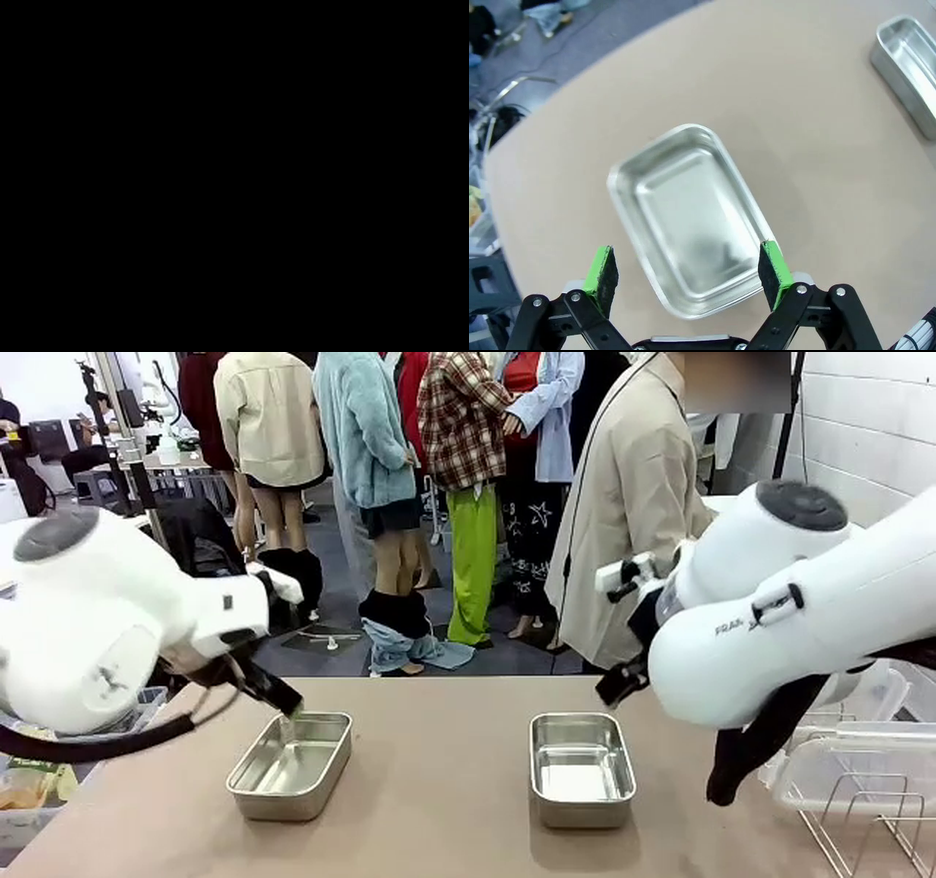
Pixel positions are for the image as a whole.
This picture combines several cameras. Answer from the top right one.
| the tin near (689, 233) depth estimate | 12 inches. |
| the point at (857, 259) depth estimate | 11 inches. |
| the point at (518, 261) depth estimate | 13 inches. |
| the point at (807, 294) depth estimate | 4 inches. |
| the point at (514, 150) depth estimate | 15 inches. |
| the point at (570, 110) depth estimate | 14 inches. |
